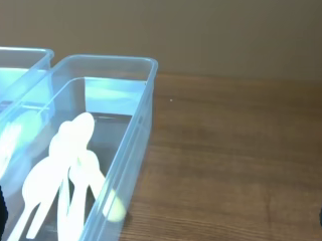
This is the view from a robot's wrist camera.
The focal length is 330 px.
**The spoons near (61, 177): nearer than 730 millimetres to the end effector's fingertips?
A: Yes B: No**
A: Yes

